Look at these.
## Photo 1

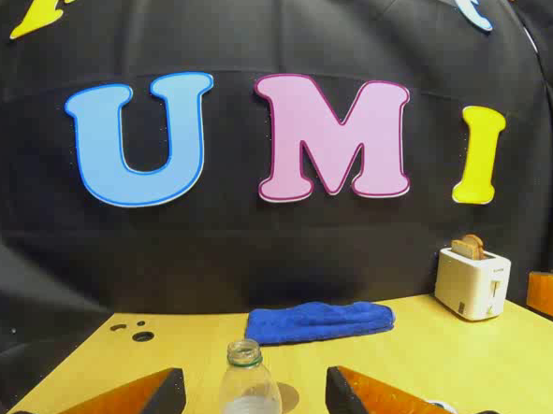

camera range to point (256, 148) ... 0.600 meters
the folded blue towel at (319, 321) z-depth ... 0.594 meters
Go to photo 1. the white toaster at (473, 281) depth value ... 0.576 meters
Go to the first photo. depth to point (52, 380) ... 0.340 meters
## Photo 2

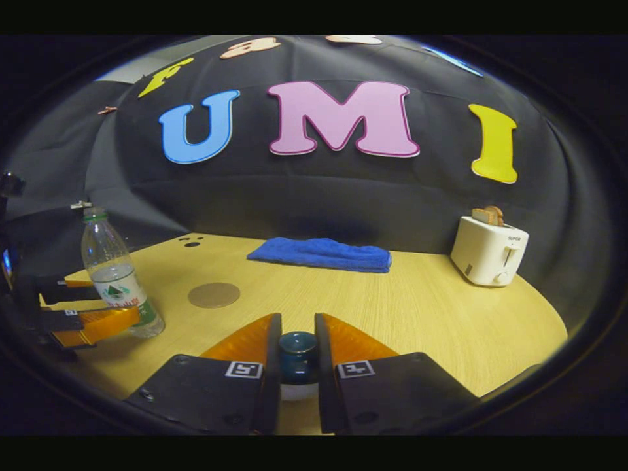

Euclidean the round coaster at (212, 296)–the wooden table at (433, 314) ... 0.411 meters
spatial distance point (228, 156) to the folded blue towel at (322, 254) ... 0.444 meters
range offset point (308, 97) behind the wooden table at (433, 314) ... 0.160 meters
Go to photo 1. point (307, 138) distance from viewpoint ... 0.609 meters
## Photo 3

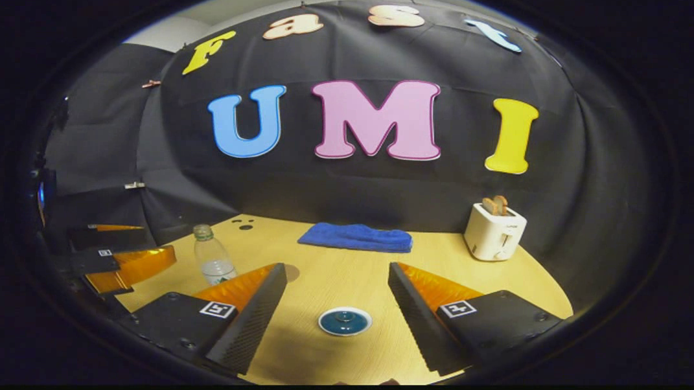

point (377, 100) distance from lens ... 0.566 meters
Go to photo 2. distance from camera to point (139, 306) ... 0.197 meters
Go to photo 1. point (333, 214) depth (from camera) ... 0.653 meters
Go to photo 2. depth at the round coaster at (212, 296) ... 0.356 meters
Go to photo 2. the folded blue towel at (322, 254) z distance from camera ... 0.563 meters
